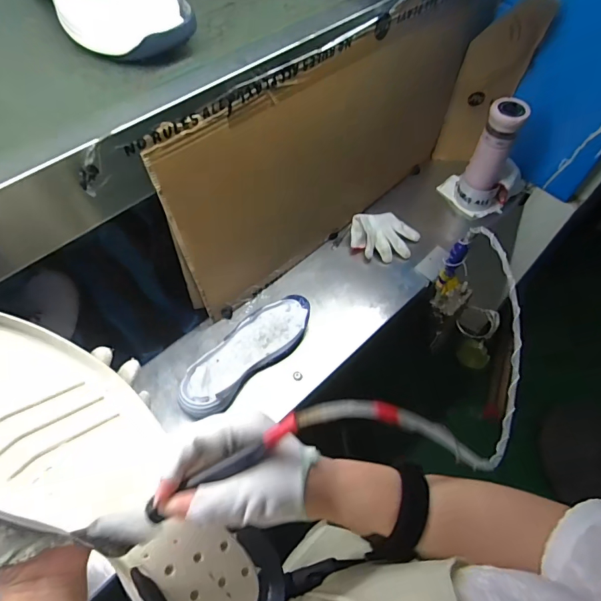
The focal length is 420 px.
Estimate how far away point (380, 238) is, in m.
0.87
